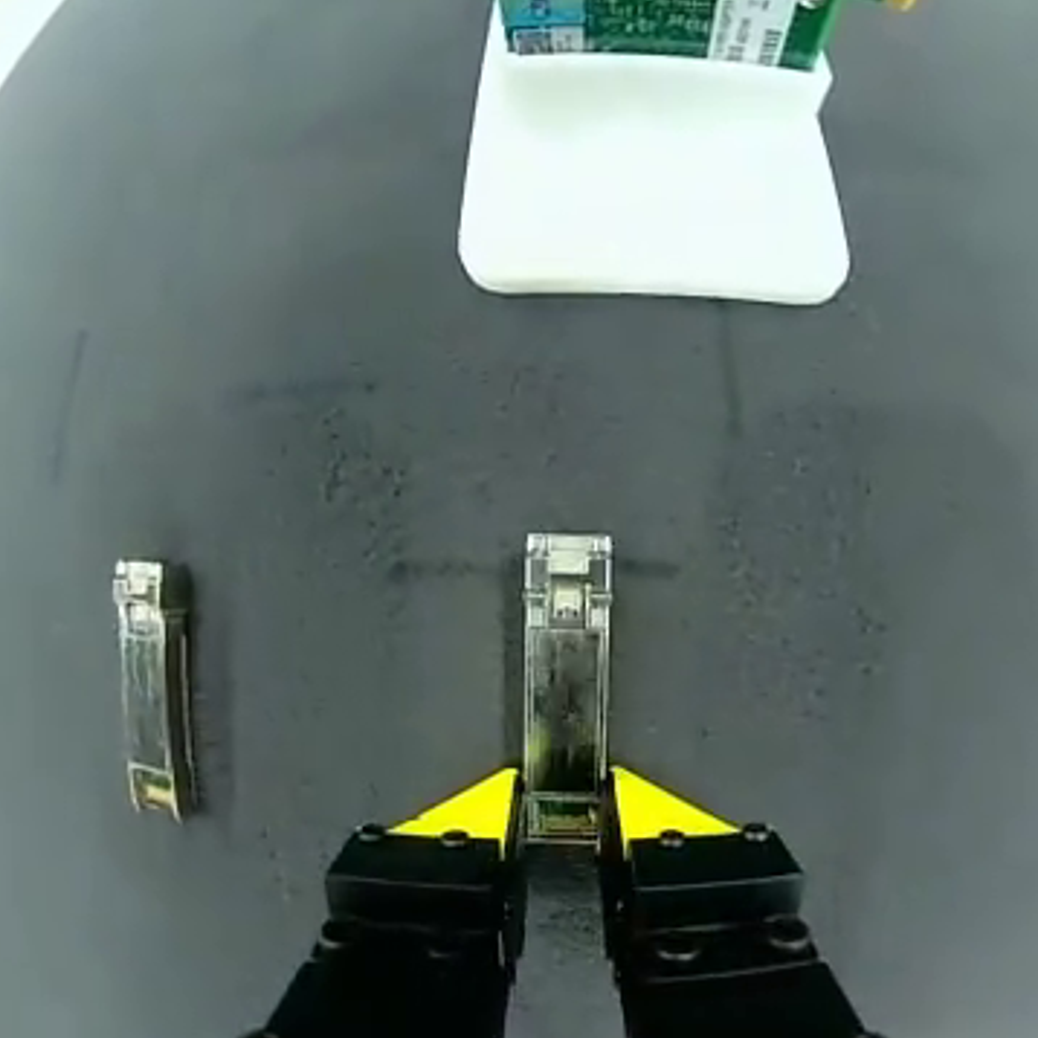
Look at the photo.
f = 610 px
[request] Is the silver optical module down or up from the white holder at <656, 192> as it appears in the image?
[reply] Down
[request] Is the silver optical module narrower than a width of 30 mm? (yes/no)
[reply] Yes
